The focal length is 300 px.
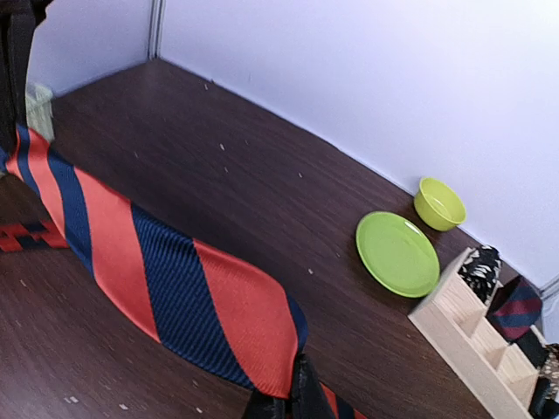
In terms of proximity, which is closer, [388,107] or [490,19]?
[490,19]

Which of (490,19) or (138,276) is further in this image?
(490,19)

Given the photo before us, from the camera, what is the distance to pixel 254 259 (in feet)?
1.177

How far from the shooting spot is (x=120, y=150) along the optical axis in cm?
41.1

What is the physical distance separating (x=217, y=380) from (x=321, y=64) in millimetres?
538

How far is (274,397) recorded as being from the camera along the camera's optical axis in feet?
0.214

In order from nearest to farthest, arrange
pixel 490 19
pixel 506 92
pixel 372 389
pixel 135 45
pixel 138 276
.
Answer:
pixel 138 276 → pixel 372 389 → pixel 490 19 → pixel 506 92 → pixel 135 45

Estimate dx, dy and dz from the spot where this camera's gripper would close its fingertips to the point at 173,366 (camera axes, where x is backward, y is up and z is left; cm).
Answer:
(-15.6, -10.1, 11.0)

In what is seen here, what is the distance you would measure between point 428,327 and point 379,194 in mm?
262

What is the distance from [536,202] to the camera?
17.51 inches

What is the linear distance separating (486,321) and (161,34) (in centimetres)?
92.1

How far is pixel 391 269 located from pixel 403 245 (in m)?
0.056

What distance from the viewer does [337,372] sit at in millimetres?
290

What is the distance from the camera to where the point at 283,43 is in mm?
529

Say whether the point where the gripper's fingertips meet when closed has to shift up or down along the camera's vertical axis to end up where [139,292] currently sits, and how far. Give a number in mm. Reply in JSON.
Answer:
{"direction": "up", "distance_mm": 28}

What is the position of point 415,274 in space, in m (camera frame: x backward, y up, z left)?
(-0.409, -0.100, -0.197)

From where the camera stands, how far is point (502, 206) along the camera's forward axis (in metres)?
0.490

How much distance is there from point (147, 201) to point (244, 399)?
27.0cm

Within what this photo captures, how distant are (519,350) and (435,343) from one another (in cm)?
14.8

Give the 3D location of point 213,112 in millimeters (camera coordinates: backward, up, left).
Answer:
(-544, 185, 136)

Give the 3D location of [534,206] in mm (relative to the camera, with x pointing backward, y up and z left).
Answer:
(-452, 3, -507)

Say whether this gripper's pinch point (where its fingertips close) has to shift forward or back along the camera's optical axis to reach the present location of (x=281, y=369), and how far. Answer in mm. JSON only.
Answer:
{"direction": "back", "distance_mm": 18}

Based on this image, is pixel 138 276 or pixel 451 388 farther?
pixel 451 388

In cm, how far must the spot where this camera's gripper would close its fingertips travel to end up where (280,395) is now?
2.1

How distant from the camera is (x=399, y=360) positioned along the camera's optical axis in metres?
0.317

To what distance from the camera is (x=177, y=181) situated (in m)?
0.406

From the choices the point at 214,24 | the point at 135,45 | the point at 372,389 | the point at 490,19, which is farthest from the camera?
the point at 135,45
